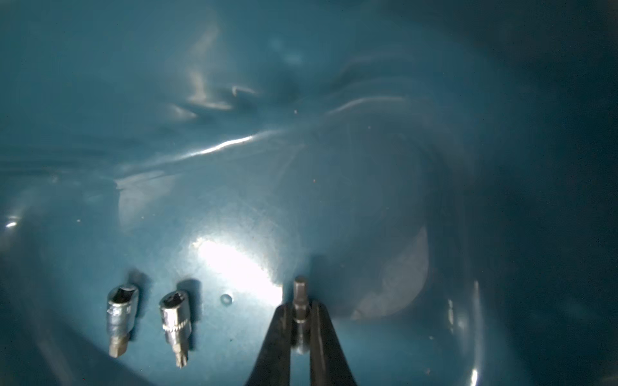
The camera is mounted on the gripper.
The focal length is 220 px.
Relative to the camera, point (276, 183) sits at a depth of 9 centimeters.
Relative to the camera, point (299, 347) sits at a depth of 9 centimeters.
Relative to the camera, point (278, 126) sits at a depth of 8 centimeters.
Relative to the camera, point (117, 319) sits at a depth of 11 centimeters.
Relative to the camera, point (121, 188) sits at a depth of 10 centimeters.
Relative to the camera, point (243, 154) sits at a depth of 9 centimeters.
